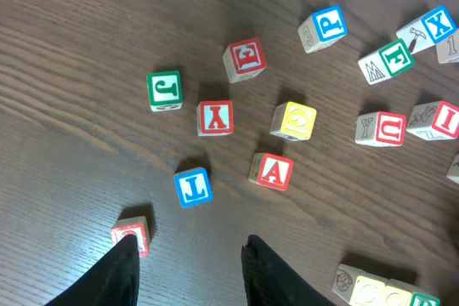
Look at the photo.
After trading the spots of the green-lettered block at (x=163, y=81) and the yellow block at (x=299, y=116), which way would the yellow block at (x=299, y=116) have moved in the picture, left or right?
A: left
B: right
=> A
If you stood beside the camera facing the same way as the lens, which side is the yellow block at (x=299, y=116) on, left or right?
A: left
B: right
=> B
